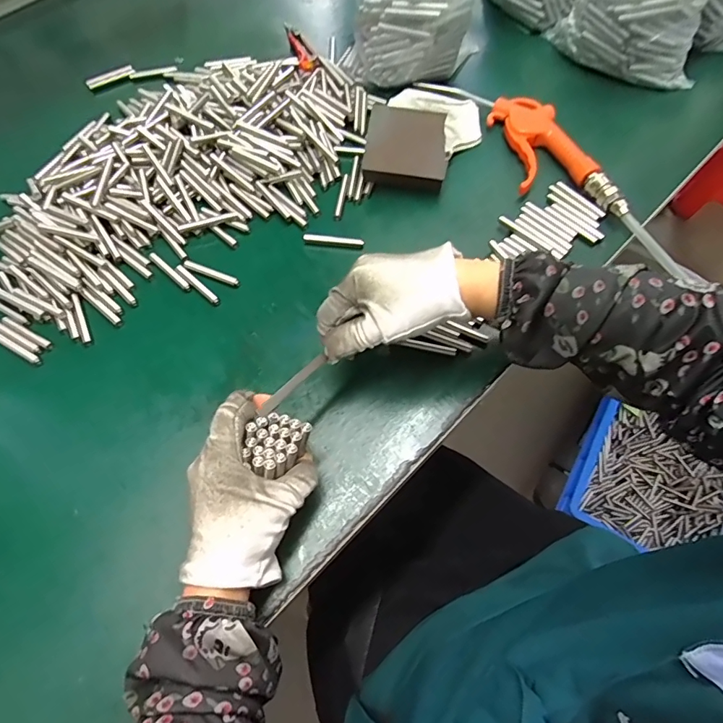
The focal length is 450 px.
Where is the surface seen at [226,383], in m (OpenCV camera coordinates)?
(-0.114, 0.019, 0.384)

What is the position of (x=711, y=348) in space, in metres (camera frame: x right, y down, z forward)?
(0.199, -0.008, 0.258)

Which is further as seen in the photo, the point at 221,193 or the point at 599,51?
the point at 599,51

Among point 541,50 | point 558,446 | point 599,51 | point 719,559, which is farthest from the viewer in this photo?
point 558,446

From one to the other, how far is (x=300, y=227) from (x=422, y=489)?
1.058 feet

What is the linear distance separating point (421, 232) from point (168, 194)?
0.259 meters

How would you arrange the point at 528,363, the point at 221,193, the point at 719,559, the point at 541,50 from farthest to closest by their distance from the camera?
the point at 541,50 → the point at 221,193 → the point at 528,363 → the point at 719,559

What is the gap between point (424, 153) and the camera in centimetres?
45.2

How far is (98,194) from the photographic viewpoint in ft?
1.470

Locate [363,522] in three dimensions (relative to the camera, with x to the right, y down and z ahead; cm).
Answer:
(0.1, 11.7, 32.9)

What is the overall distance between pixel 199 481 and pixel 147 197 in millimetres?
324

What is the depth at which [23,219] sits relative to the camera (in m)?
0.460

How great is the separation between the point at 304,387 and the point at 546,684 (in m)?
0.248

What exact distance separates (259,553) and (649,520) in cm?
93.2

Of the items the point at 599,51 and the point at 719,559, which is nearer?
the point at 719,559

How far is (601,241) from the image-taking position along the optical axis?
17.04 inches

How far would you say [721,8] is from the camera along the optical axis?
1.710 feet

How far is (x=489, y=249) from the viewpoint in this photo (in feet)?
1.390

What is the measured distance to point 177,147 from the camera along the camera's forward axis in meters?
0.472

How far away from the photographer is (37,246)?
44.0 centimetres

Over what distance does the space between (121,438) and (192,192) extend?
257 mm

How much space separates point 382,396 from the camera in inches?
14.73

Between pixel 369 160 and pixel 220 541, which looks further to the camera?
pixel 369 160
